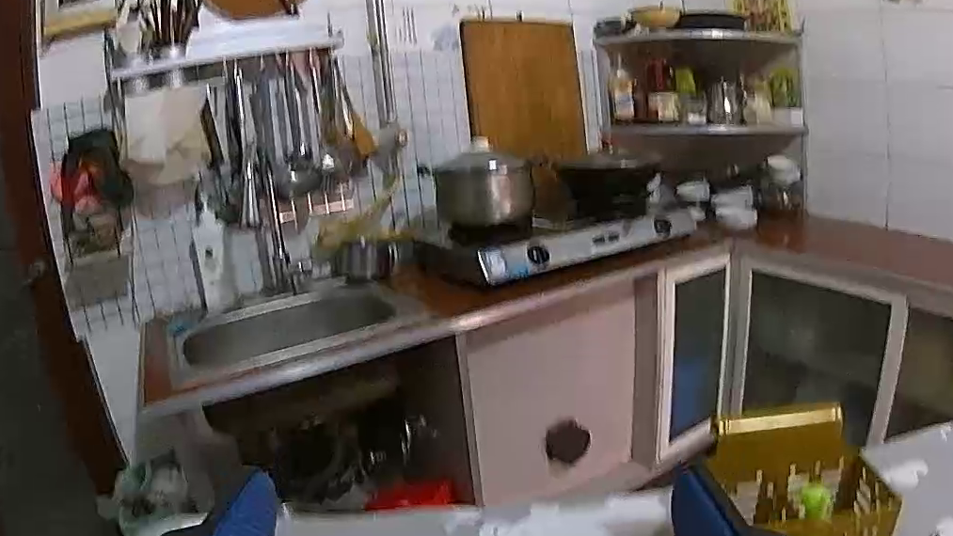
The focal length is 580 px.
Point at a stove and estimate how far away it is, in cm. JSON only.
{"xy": [499, 255], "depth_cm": 123.4}
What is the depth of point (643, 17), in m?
1.664
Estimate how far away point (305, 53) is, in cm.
134.0
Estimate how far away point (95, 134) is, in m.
1.104
